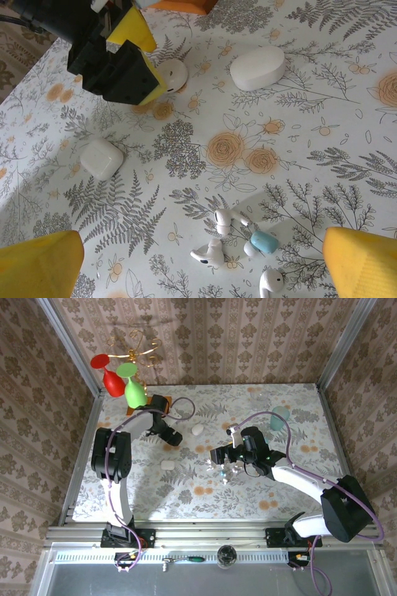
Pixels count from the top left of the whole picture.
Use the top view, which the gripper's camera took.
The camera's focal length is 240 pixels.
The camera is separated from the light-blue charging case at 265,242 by 8 in.
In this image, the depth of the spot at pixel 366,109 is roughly 9 in.
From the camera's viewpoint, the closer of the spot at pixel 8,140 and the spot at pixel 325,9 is the spot at pixel 325,9.
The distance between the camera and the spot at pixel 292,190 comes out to 8 in.
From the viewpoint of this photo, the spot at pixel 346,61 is 10 in away.
